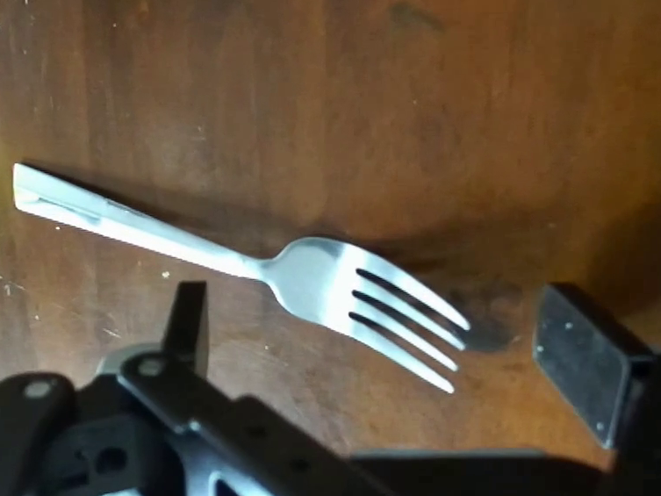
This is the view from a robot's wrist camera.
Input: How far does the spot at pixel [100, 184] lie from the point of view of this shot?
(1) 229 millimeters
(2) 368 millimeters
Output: 1
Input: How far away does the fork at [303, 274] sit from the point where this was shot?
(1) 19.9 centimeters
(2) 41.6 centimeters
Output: 1
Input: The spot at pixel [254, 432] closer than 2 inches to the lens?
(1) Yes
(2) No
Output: 2
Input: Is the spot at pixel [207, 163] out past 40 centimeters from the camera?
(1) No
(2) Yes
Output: 1
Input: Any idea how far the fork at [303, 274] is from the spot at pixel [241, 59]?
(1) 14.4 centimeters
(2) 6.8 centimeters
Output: 2
